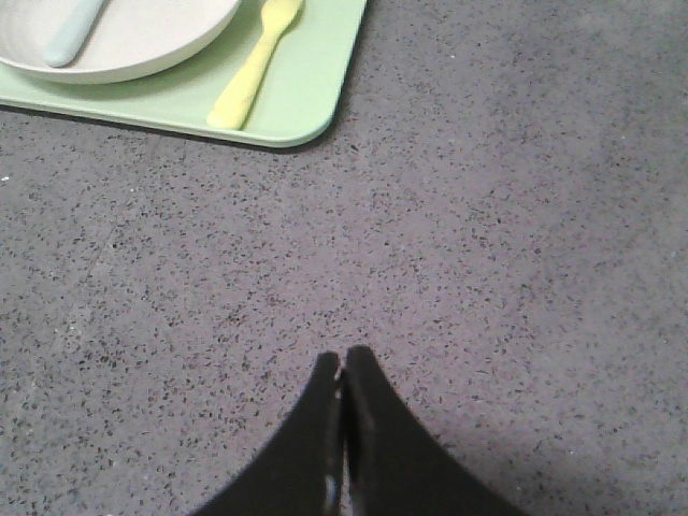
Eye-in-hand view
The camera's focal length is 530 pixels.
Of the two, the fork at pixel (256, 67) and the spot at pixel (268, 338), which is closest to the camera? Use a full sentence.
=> Of the fork at pixel (256, 67) and the spot at pixel (268, 338), the shallower in depth is the spot at pixel (268, 338).
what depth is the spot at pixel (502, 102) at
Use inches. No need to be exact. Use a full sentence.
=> The range from the camera to the spot at pixel (502, 102) is 14 inches.
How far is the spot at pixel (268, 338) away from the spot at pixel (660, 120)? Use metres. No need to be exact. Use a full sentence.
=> In the real scene, the spot at pixel (268, 338) and the spot at pixel (660, 120) are separated by 0.29 metres, point to point.
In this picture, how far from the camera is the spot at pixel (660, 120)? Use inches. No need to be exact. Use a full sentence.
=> The z-distance from the camera to the spot at pixel (660, 120) is 14 inches.
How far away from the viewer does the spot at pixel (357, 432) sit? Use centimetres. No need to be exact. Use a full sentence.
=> The camera sees the spot at pixel (357, 432) at a depth of 8 centimetres.
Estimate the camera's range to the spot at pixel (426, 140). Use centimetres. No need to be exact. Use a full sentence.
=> The camera sees the spot at pixel (426, 140) at a depth of 34 centimetres.
